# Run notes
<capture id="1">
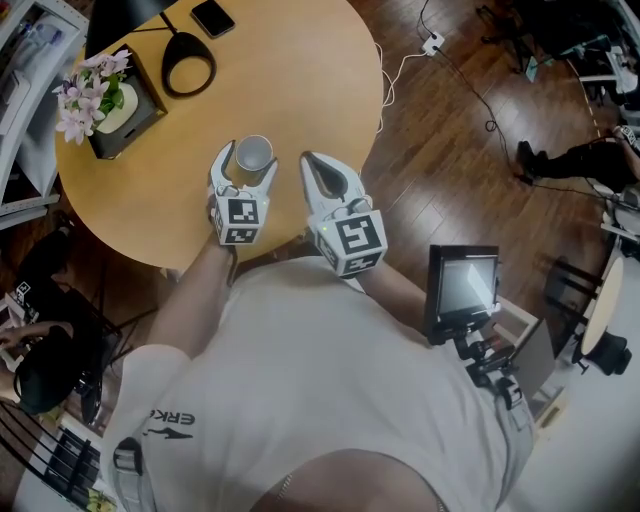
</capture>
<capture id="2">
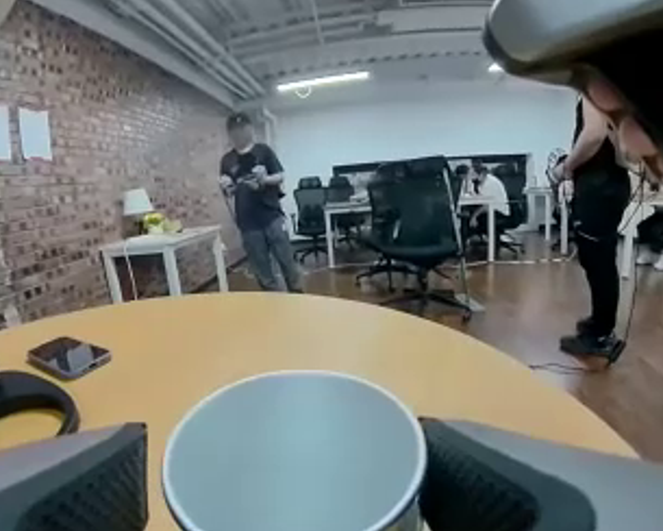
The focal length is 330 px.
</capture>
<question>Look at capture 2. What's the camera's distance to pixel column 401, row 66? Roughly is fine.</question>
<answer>4.4 m</answer>
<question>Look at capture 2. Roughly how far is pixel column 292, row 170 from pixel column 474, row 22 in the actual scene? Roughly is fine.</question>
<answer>3.2 m</answer>
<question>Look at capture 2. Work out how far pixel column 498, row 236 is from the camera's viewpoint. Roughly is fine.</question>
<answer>3.8 m</answer>
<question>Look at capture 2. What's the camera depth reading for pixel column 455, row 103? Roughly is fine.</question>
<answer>4.5 m</answer>
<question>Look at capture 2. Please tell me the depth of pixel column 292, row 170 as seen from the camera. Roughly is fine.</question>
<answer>5.0 m</answer>
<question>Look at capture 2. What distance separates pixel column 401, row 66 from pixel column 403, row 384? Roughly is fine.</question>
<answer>5.2 m</answer>
